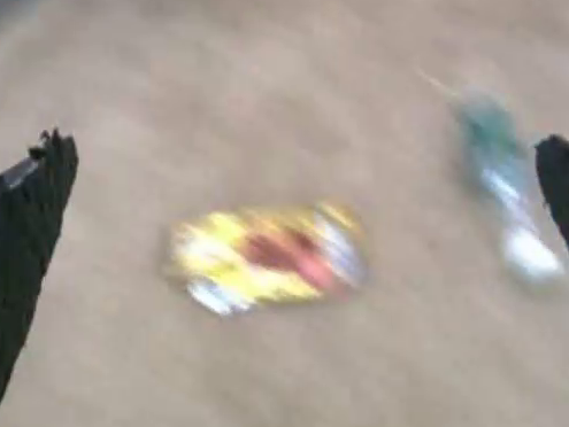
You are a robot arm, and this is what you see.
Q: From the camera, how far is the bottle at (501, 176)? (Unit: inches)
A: I'd say 22.1 inches.
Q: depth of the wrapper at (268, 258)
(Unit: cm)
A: Roughly 54.8 centimeters from the viewpoint.
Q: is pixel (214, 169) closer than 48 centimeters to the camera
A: no
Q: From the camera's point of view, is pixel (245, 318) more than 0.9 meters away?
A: no
